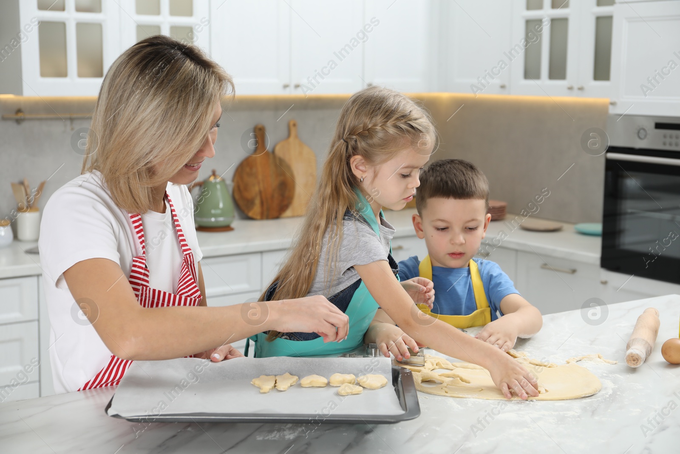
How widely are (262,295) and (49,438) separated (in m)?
0.56

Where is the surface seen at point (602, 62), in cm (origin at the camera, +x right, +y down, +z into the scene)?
(108, -68, 266)

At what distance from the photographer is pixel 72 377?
114 centimetres

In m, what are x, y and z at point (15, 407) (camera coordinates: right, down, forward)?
(-0.50, 0.28, 1.00)

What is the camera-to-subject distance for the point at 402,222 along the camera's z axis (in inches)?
125

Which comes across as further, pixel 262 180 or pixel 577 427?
pixel 262 180

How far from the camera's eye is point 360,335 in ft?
4.36

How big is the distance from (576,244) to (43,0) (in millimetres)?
2323

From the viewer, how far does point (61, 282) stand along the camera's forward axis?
3.45 feet

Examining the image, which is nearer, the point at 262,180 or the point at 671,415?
the point at 671,415

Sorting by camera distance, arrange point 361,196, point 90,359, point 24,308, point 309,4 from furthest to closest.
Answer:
point 309,4
point 24,308
point 361,196
point 90,359

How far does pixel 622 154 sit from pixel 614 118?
0.48 ft

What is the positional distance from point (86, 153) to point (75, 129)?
174 cm

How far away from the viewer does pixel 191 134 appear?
1096mm

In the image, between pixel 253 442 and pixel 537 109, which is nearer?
pixel 253 442

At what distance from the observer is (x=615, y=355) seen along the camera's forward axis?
1233 millimetres

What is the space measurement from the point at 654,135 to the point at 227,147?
188 cm

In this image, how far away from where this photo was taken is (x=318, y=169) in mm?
3322

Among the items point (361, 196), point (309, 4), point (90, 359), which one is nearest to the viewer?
point (90, 359)

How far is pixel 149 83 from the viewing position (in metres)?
1.07

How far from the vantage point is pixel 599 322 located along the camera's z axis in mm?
1438

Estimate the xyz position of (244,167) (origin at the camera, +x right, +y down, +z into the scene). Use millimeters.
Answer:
(-465, -290, 3156)

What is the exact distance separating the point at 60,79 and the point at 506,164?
7.27ft
